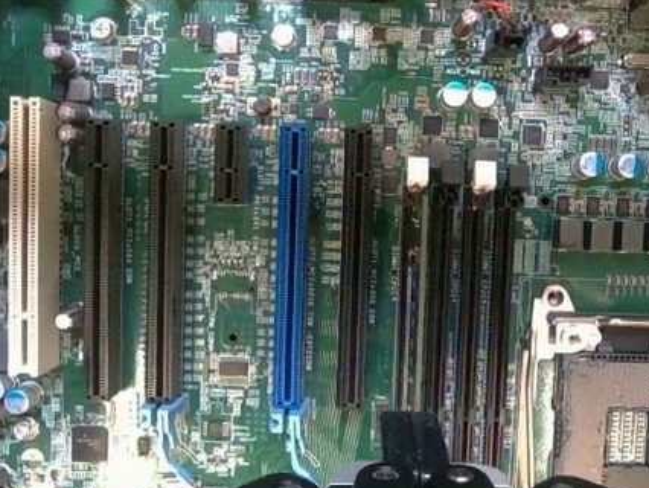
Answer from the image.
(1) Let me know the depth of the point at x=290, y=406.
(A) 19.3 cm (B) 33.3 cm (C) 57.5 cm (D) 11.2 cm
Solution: A
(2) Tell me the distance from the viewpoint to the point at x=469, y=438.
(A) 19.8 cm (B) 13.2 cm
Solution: A
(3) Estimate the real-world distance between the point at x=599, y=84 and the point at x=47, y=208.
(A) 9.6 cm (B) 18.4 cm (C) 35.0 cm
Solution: B
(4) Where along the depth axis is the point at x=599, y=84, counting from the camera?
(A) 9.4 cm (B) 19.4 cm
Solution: B
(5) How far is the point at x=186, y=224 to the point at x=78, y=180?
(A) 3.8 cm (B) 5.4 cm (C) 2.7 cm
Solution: A
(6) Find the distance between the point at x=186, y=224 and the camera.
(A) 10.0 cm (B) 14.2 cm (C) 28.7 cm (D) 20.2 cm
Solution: D
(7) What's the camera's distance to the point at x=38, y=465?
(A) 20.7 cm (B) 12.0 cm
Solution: A
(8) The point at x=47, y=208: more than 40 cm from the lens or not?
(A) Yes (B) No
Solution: B
